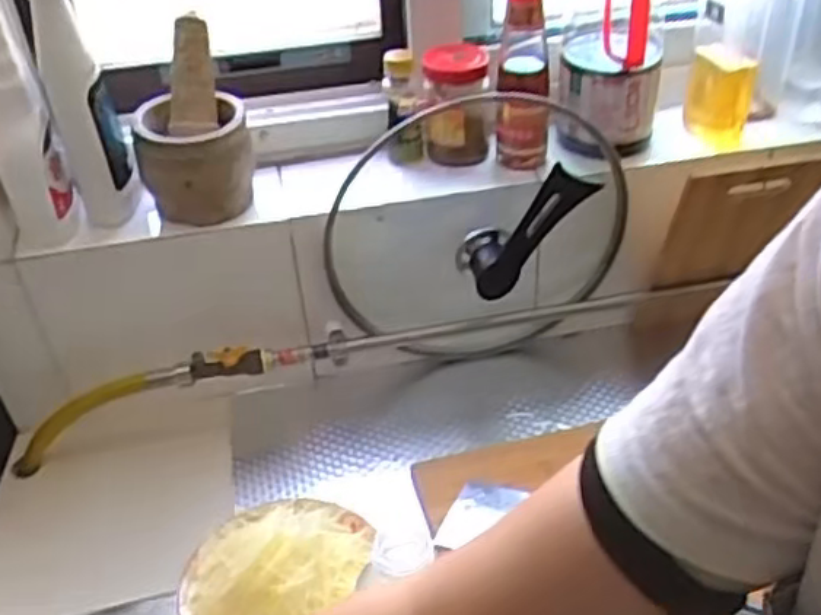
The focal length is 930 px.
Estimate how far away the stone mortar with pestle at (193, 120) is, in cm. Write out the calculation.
Edge pixels: (177, 18), (229, 221)
Real size ≈ 19.0 cm
Size in pixels = √((229 − 177)² + (221 − 18)²) = 210 px
Depth = focal length × real size / size in pixels = 930 × 19.0 / 210 = 84.1 cm
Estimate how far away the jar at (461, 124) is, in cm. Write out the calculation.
Edge pixels: (456, 42), (456, 167)
Real size ≈ 12.5 cm
Size in pixels = 167 − 42 = 125 px
Depth = focal length × real size / size in pixels = 930 × 12.5 / 125 = 93.0 cm
